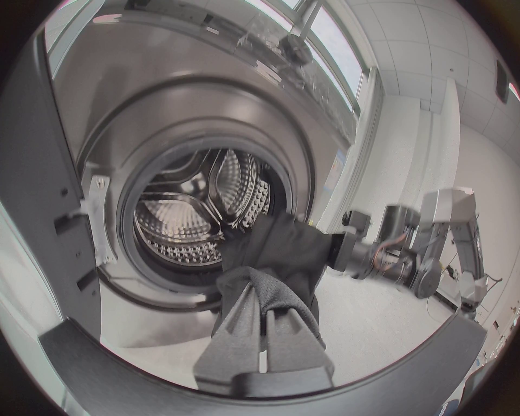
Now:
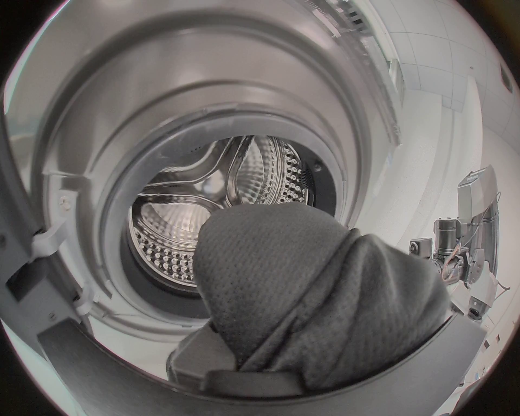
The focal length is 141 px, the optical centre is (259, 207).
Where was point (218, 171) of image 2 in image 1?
[200, 174]
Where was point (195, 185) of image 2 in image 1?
[181, 185]
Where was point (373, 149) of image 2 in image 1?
[317, 150]
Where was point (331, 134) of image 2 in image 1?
[273, 142]
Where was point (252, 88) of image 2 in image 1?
[214, 121]
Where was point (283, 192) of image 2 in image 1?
[258, 191]
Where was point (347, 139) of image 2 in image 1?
[289, 144]
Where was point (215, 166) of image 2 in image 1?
[197, 170]
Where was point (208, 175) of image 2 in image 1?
[192, 177]
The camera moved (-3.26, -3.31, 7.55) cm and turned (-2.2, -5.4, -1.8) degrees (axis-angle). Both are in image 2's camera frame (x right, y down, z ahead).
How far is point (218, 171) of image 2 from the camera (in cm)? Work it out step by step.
In image 1: (200, 174)
Lens distortion: small
With the camera's turn undone = (200, 174) rotated by (2.2, 5.4, 1.8) degrees = (216, 168)
Disparity in y = 168 - 171 = -3 px, too small to triangulate
Depth by eye ≈ 36.5 cm
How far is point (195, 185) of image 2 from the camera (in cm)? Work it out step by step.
In image 1: (181, 185)
Lens distortion: too large to triangulate
Depth by eye ≈ 35.7 cm
